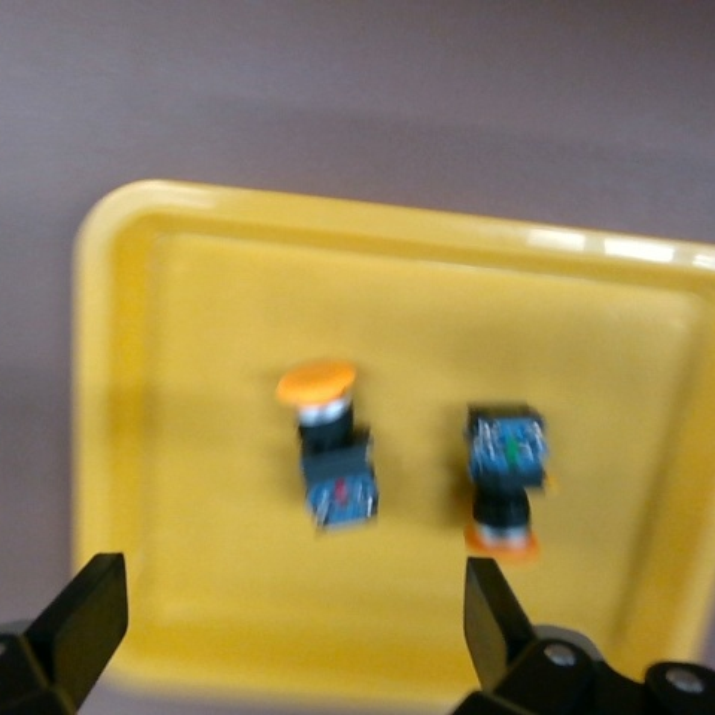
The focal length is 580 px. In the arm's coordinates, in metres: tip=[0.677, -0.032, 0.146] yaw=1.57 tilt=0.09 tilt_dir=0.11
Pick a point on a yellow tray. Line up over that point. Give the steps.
Yellow tray: pixel (648, 346)
Going straight down, the gripper lands at: (311, 428)
Offset right in the picture ~ 0.177 m
Offset up in the picture ~ 0.034 m
Picture right, in the arm's axes = (cos(yaw), sin(yaw)) = (cos(1.57), sin(1.57)) = (0.001, 1.000)
Picture up, in the arm's axes = (-sin(yaw), cos(yaw)) = (-1.000, 0.001)
Move = offset right * picture right + offset up * picture up = 0.177 * (0.001, 1.000) + 0.034 * (-1.000, 0.001) = (-0.034, 0.177) m
Target = tip + move = (0.677, -0.032) + (-0.034, 0.177) = (0.643, 0.145) m
Length of the move = sqrt((-0.034)**2 + 0.177**2) = 0.180 m
Already lined up (within 0.02 m)? 0.180 >= 0.02, so no
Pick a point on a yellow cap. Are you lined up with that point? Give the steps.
Yellow cap: pixel (313, 383)
Going straight down, the gripper lands at: (311, 428)
Offset right in the picture ~ 0.001 m
Offset up in the picture ~ 0.022 m
Picture right, in the arm's axes = (cos(yaw), sin(yaw)) = (cos(1.57), sin(1.57)) = (0.001, 1.000)
Picture up, in the arm's axes = (-sin(yaw), cos(yaw)) = (-1.000, 0.001)
Move = offset right * picture right + offset up * picture up = 0.001 * (0.001, 1.000) + 0.022 * (-1.000, 0.001) = (-0.022, 0.001) m
Target = tip + move = (0.677, -0.032) + (-0.022, 0.001) = (0.655, -0.031) m
Length of the move = sqrt((-0.022)**2 + 0.001**2) = 0.022 m
Lined up (within 0.02 m)? 0.022 >= 0.02, so no
